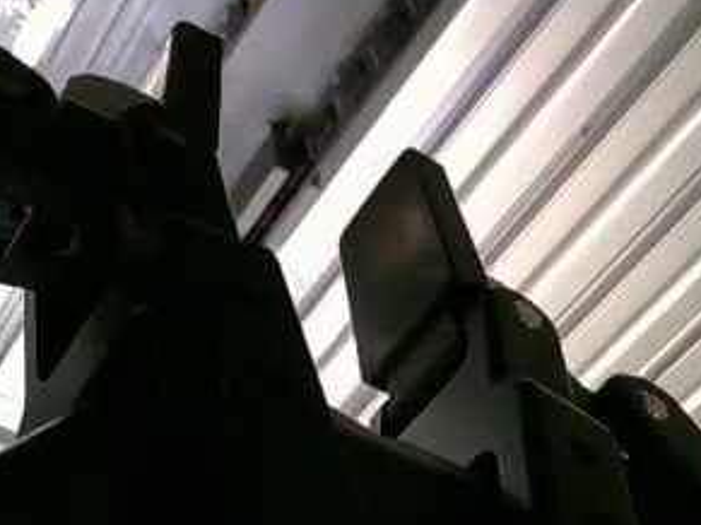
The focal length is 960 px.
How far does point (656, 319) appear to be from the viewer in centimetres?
32.8

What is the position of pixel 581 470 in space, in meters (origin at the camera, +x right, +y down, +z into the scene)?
(0.021, 0.019, 0.092)

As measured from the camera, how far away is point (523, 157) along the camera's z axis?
0.29 m

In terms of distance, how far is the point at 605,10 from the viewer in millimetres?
263

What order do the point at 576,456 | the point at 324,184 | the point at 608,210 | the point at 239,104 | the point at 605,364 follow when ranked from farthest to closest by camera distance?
the point at 605,364 → the point at 608,210 → the point at 324,184 → the point at 239,104 → the point at 576,456

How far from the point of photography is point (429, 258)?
0.14 m

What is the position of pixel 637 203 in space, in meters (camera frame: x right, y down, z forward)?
(0.087, -0.019, 0.301)

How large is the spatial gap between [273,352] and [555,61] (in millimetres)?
206

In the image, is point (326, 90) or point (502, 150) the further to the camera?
point (502, 150)

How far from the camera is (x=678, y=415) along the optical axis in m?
0.12

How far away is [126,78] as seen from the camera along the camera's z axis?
249mm

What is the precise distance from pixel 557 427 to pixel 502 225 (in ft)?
0.68

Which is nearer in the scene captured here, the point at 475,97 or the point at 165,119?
the point at 165,119

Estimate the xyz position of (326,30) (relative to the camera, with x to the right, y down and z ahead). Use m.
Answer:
(-0.006, -0.062, 0.251)

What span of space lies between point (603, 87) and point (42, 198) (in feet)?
0.69

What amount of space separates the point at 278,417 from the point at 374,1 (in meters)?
0.19

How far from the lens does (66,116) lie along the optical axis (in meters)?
0.11

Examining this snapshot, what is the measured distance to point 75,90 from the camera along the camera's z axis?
0.387 feet

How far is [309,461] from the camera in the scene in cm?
7.5

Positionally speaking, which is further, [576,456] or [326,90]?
[326,90]

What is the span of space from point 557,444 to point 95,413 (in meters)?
0.04

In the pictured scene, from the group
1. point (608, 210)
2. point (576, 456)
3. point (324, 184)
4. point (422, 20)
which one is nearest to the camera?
point (576, 456)
